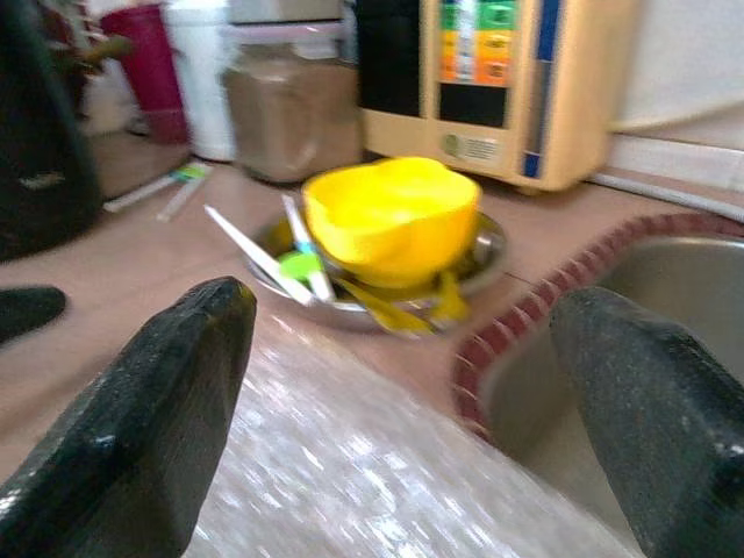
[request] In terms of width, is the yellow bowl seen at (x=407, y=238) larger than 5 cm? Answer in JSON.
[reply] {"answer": true}
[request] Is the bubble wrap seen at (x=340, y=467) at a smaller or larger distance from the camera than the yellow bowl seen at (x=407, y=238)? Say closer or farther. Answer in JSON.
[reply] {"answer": "closer"}
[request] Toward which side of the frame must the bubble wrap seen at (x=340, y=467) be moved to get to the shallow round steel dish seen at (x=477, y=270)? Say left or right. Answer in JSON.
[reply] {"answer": "right"}
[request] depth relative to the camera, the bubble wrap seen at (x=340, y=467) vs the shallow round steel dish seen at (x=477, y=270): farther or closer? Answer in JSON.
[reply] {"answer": "closer"}
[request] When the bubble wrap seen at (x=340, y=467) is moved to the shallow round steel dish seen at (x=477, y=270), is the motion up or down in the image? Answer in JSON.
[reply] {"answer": "up"}
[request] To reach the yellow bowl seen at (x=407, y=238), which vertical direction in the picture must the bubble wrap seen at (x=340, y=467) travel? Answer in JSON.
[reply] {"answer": "up"}
